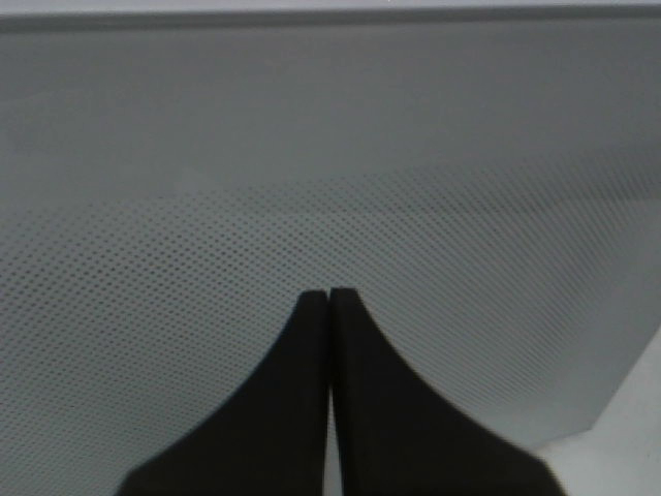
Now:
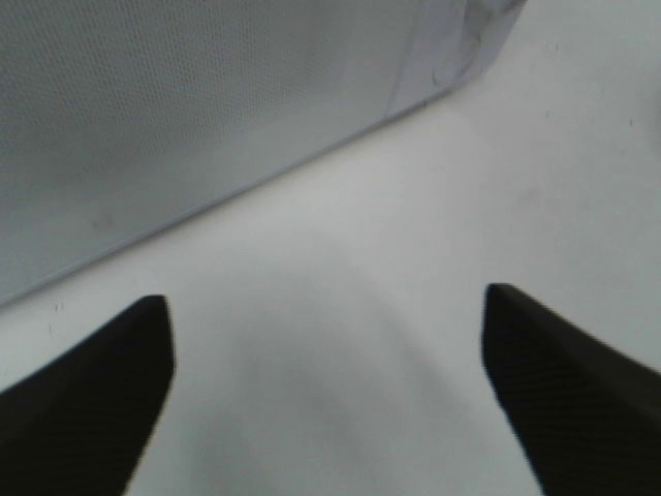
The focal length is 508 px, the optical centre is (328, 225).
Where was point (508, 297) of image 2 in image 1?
on the gripper
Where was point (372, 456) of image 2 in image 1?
out of view
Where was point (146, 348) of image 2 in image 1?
on the gripper
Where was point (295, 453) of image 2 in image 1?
out of view
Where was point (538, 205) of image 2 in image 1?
out of view
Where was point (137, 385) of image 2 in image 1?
on the gripper
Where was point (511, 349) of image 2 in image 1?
on the gripper
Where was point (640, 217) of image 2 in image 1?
out of view
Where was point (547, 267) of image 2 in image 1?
out of view
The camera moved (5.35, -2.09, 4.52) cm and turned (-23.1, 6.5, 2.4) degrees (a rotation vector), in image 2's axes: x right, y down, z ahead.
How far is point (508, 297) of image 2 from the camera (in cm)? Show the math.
Match in image 1: it moves with the camera, so can't triangulate
Depth by eye ≈ 11.1 cm
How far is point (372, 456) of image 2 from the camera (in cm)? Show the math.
Match in image 1: out of view, so can't triangulate
Depth by eye ≈ 23.7 cm
